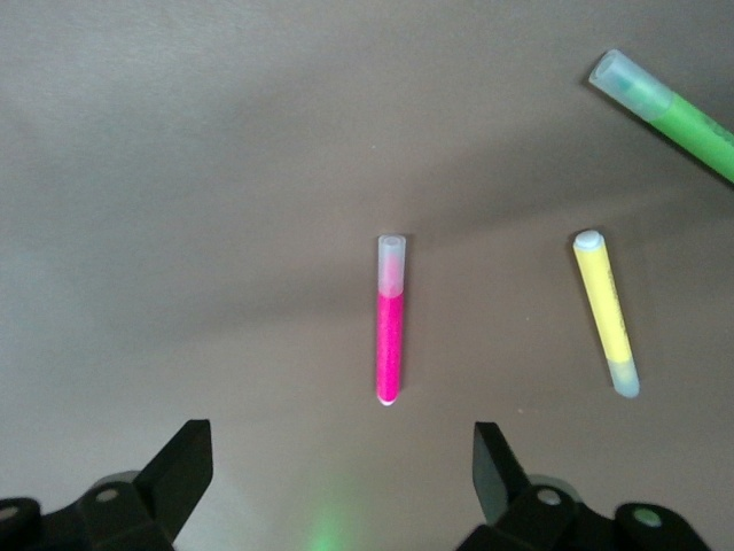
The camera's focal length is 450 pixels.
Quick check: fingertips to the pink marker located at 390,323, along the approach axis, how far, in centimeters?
12 centimeters
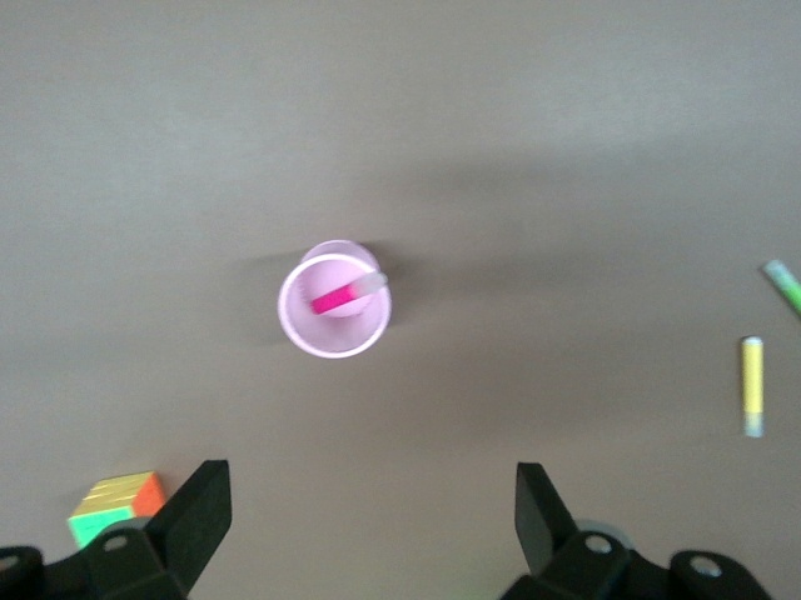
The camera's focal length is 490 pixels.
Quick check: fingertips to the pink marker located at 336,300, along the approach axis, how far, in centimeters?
28 centimeters
